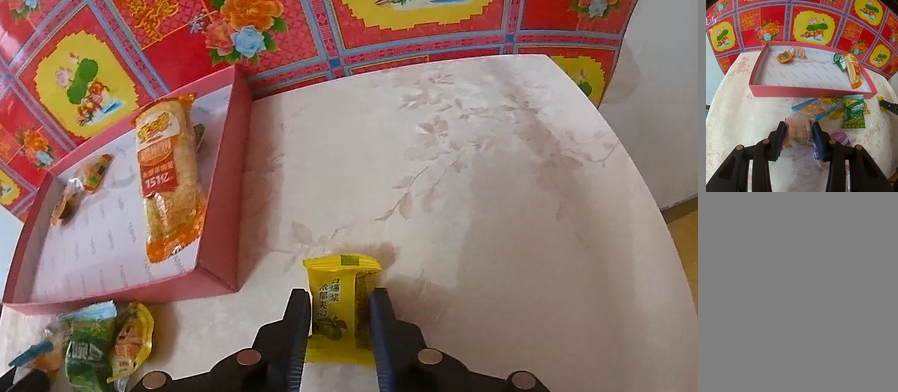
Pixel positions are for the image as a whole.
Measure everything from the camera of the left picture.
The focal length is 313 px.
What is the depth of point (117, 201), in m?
0.21
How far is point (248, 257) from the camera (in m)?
0.16
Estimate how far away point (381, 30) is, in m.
0.20
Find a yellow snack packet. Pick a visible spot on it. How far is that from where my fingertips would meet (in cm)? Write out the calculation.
Where the fingertips would meet: at (342, 303), depth ≈ 12.9 cm
Yellow snack packet: at (338, 308), depth ≈ 11.9 cm
Forward = object depth − fingertip depth = 11.9 − 12.9 = -1.0 cm
Right of the fingertips ≈ -0.2 cm
Down from the fingertips ≈ -0.1 cm
Total distance = √(forward² + right² + down²) = √((-1.0)² + (-0.2)² + (-0.1)²) = 1.0 cm
